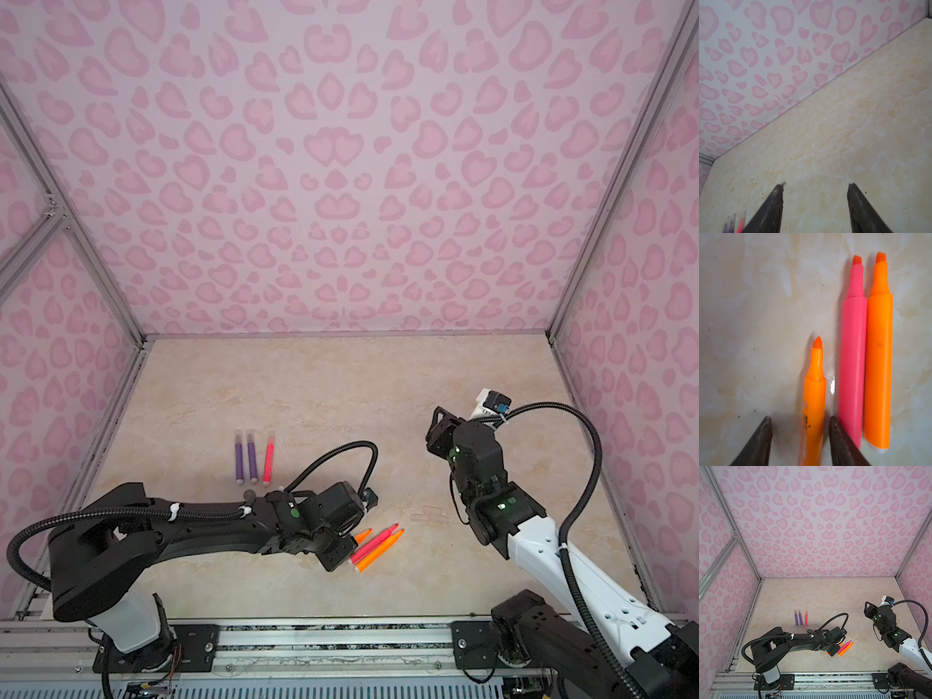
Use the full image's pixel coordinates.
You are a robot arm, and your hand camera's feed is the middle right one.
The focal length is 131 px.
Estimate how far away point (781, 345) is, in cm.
9.4
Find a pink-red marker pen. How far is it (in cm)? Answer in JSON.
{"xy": [852, 364], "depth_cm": 8.6}
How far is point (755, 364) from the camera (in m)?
0.095
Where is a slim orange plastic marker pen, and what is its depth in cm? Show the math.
Position in the image: (815, 394)
Endpoints: (803, 400), (825, 402)
Span in pixels = √((825 − 803)² + (402 − 400)²) = 22 px
Real span ≈ 1.5 cm
Distance from the camera = focal length × real span / span in pixels = 131 × 1.5 / 22 = 8.9 cm
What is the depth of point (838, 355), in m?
0.097
